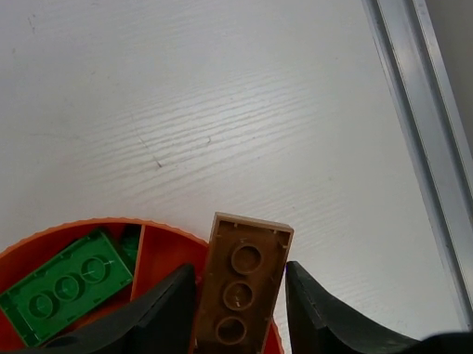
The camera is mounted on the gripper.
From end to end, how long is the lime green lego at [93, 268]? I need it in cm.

I make the lime green lego at [93, 268] about 6.3 cm.

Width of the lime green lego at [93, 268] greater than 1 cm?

Yes.

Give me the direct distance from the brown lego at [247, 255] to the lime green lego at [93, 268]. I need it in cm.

Around 8.4 cm, point to point.

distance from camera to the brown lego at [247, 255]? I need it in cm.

Around 14.5 cm.

